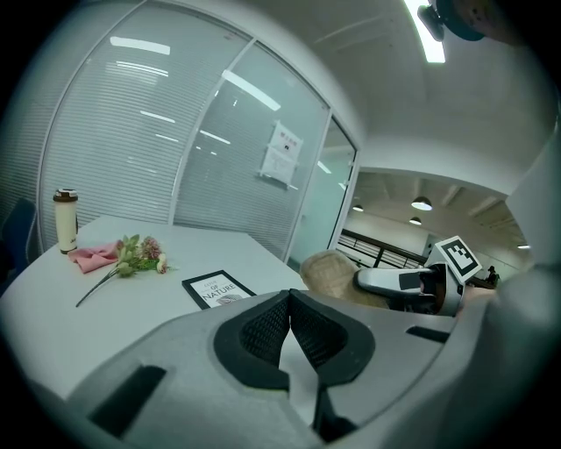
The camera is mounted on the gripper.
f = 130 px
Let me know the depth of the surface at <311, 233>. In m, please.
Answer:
Estimated at 1.80 meters.
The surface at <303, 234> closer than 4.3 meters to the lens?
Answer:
Yes
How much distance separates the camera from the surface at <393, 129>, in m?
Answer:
Somewhere near 1.62 meters.
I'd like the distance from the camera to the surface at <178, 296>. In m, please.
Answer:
It's roughly 0.26 meters from the lens.
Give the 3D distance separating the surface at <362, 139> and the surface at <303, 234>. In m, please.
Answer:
Looks like 1.91 meters.
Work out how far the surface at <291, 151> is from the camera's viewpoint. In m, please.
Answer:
It's about 1.10 meters away.
